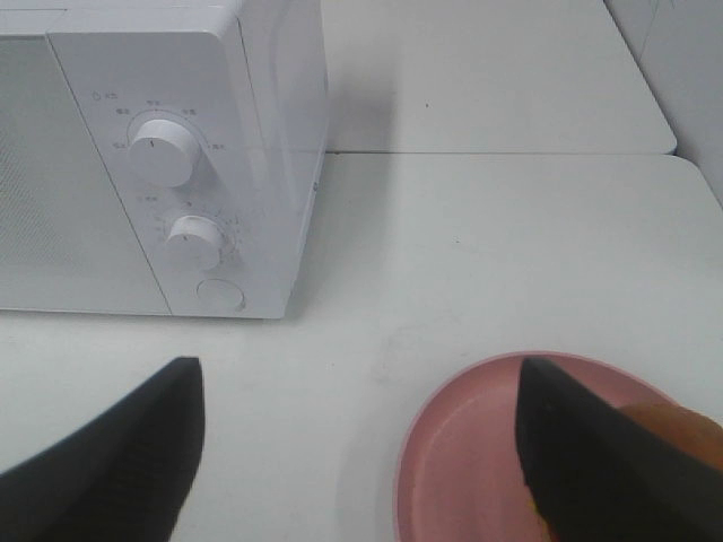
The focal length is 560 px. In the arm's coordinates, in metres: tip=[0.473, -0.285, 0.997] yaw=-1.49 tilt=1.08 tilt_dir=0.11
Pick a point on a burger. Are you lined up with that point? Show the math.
Burger: at (688, 430)
Spot straight below the gripper: below the picture
Error right in the picture ≈ 0.157 m
Error up in the picture ≈ 0.059 m
Picture right, in the arm's axes = (cos(yaw), sin(yaw)) = (cos(-1.49), sin(-1.49)) = (0.081, -0.997)
Picture up, in the arm's axes = (-sin(yaw), cos(yaw)) = (0.997, 0.081)
Move = error right × picture right + error up × picture up = 0.157 × (0.081, -0.997) + 0.059 × (0.997, 0.081) = (0.072, -0.152) m
New position = tip + move = (0.473, -0.285) + (0.072, -0.152) = (0.545, -0.437) m
Length of the move = √(0.072² + (-0.152)²) = 0.168 m
Lined up (within 0.02 m)? 0.168 ≥ 0.02, so no
